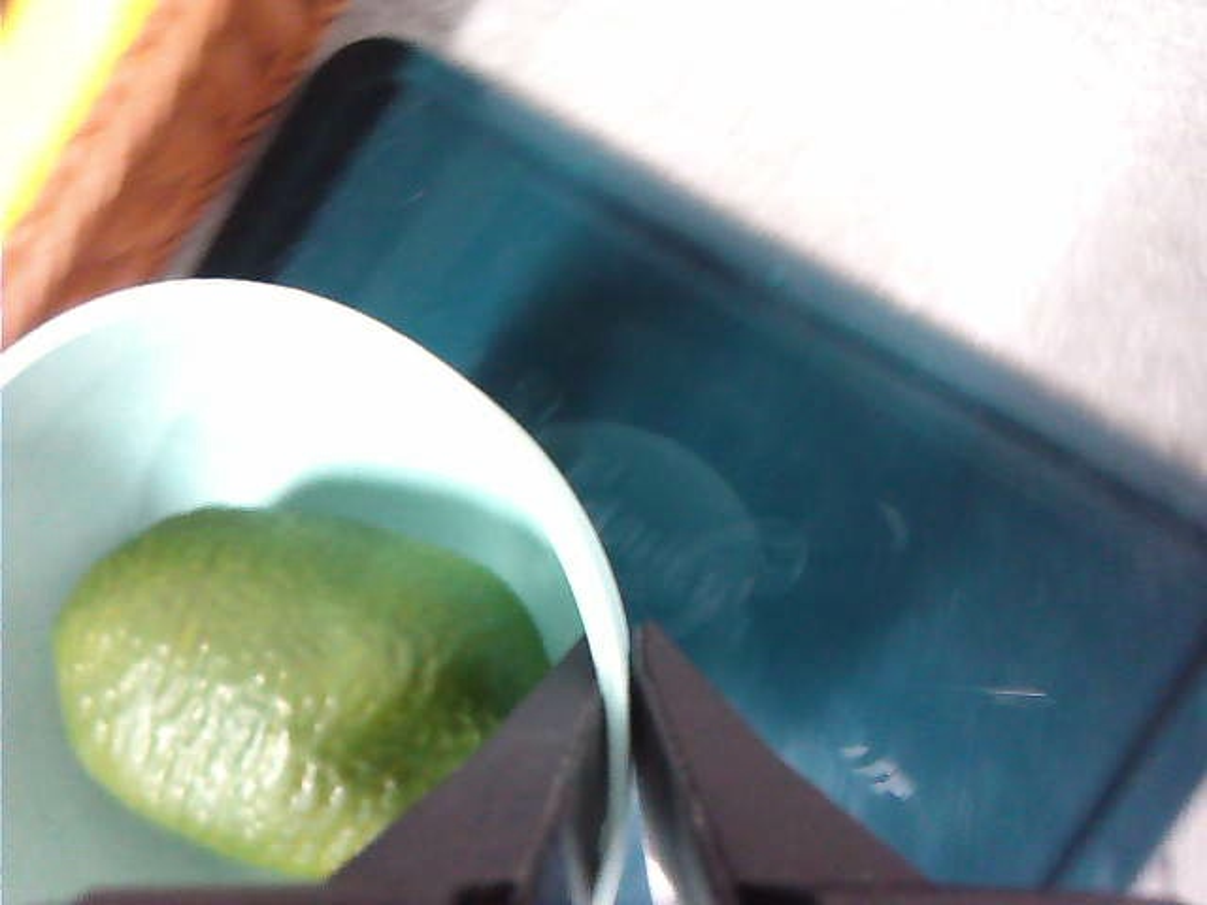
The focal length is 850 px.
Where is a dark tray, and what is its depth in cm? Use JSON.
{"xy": [936, 579], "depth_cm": 18.9}
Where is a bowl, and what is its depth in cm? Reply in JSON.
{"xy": [161, 400], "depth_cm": 13.1}
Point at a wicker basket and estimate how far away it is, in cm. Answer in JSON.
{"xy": [202, 76], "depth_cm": 20.6}
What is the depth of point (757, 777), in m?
0.08
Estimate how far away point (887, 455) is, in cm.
19.3
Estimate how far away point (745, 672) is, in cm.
19.6
